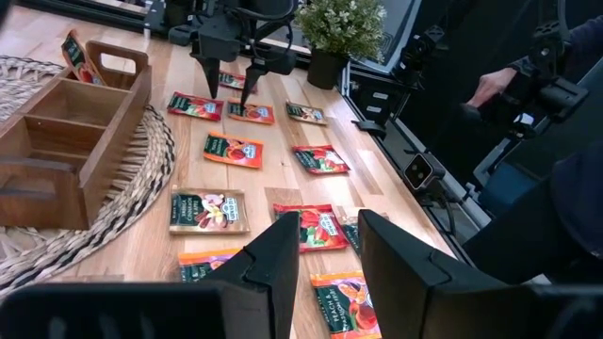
Input: If you tore the picture into two strips with a vertical tear separating the orange tea sachet located at (229, 150) from the red strawberry sachet located at (321, 234), which strip would the red strawberry sachet located at (321, 234) be on, the left or right strip?
Output: Right.
Input: Switching this landscape shot to portrait by rotating it 90 degrees to the right, is the orange tea sachet located at (229, 150) below or above the red strawberry sachet located at (321, 234)?
Output: Above.
